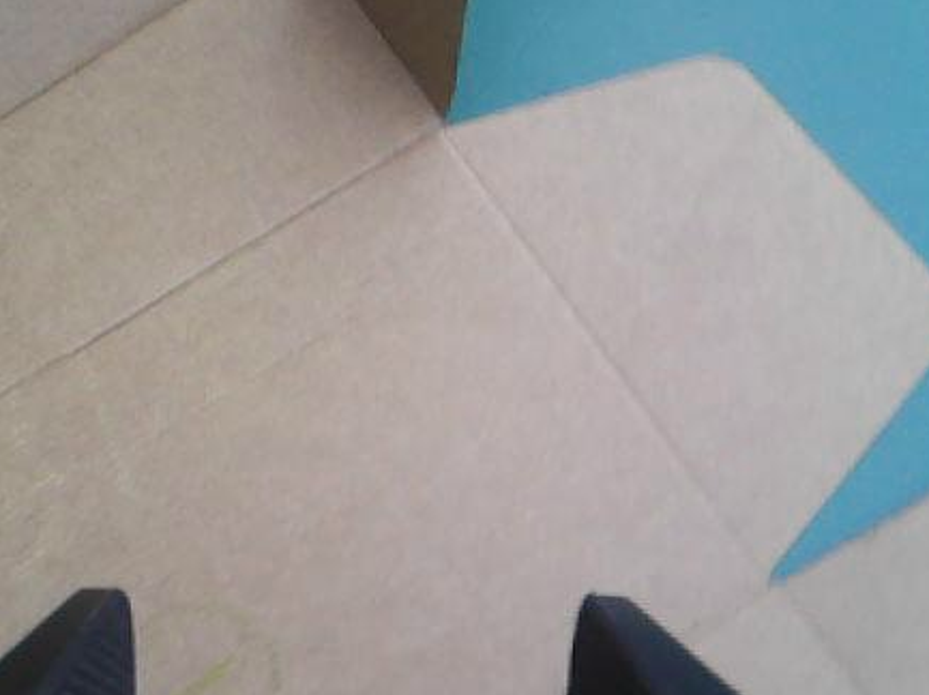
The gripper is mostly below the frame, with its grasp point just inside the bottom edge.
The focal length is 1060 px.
Prompt: my fingertips and the box located at (301, 352), less than 0.1 metres apart?
Response: no

